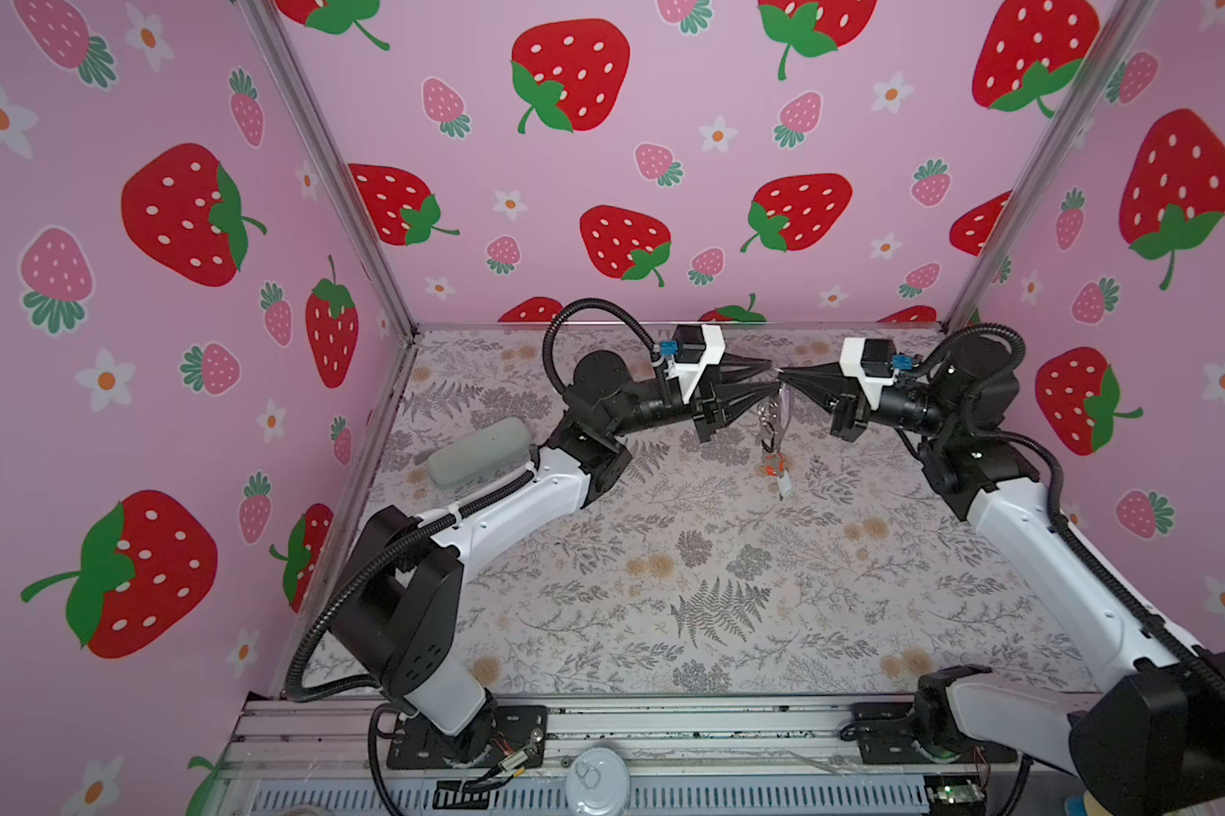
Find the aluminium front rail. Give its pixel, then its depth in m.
(280, 736), 0.769 m
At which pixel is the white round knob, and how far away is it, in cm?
(597, 780), 67.7 cm
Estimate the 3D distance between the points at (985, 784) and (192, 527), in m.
1.022
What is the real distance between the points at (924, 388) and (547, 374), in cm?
40.1
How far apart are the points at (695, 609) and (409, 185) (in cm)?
87.1
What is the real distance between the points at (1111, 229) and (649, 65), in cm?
72.2
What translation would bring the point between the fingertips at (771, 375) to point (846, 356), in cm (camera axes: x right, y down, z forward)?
5.4, -1.8, -9.1
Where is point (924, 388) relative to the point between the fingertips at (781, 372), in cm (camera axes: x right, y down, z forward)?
14.2, 1.9, -5.0
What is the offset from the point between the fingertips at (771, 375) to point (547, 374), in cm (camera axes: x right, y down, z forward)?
-24.0, 0.0, -9.5
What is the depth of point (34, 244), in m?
0.518
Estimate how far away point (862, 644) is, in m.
0.834
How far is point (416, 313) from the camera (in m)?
1.248
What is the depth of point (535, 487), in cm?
55.7
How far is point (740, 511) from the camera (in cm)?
96.9
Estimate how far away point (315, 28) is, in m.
0.823
